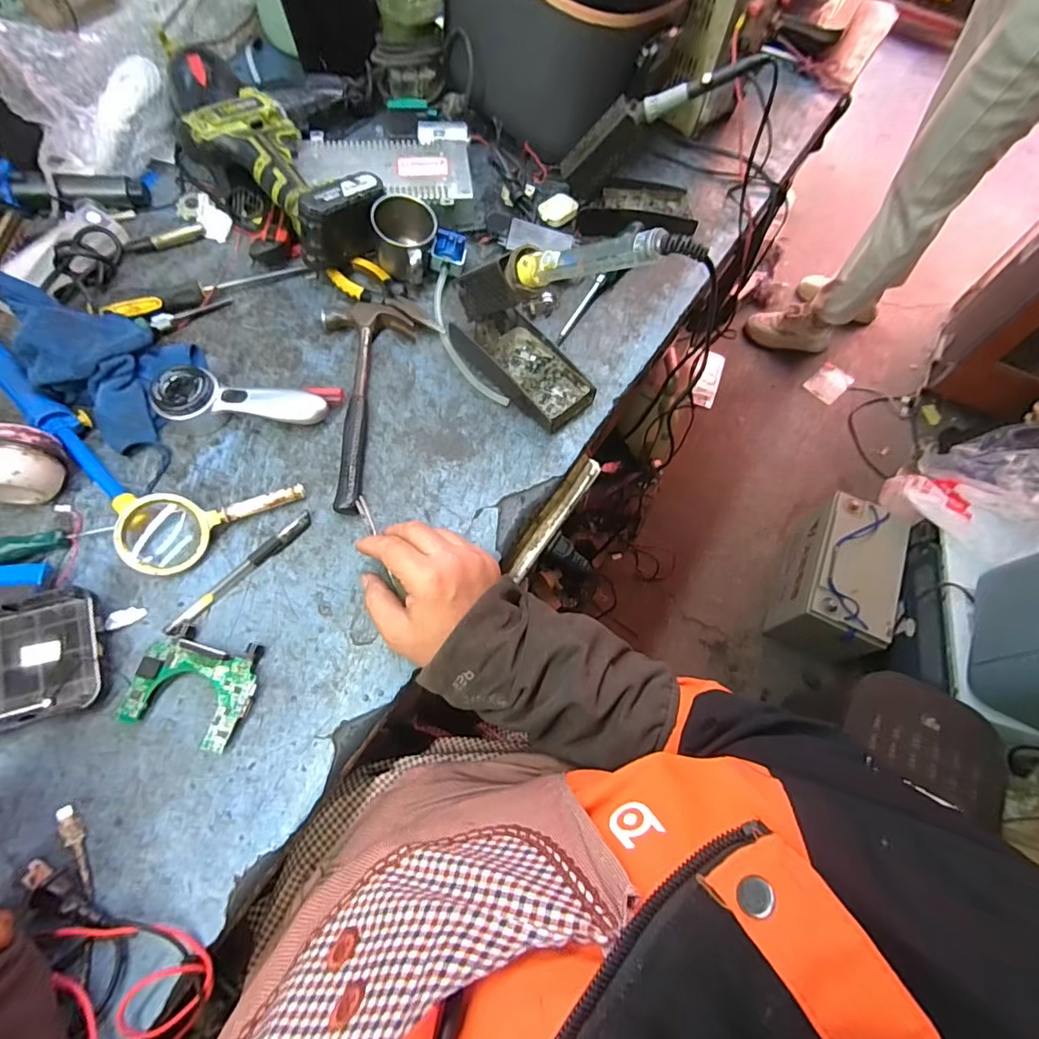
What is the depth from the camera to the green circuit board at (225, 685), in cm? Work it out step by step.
Edge pixels: (139, 663), (252, 704)
Physical size across the line of sight ≈ 9.5 cm
Apparent size = √((252 − 139)² + (704 − 663)²) = 120 px
Focal length ≈ 510 px
Depth = focal length × physical size ÷ apparent size = 510 × 9.5 ÷ 120 = 40.4 cm
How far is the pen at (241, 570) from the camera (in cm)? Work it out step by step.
Edge pixels: (168, 636), (310, 514)
Physical size across the line of sight ≈ 16.4 cm
Apparent size = √((310 − 168)² + (636 − 514)²) = 187 px
Depth = focal length × physical size ÷ apparent size = 510 × 16.4 ÷ 187 = 44.7 cm
